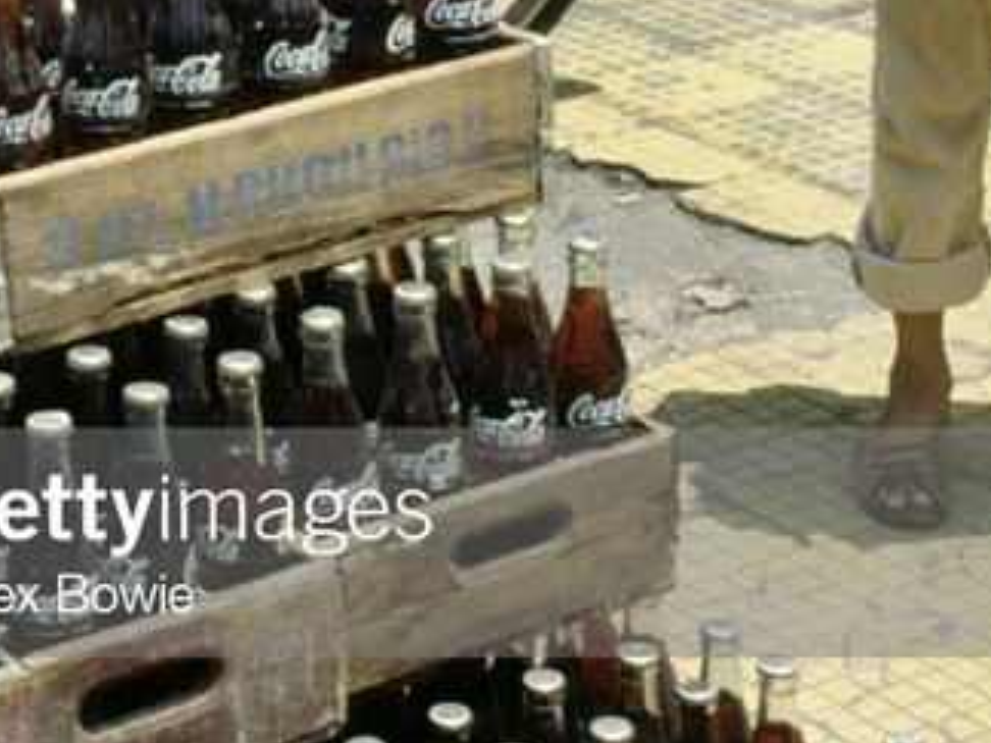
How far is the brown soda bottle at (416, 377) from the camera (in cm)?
361.1
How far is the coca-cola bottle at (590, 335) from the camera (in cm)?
370.1
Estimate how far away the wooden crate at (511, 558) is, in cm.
354.1
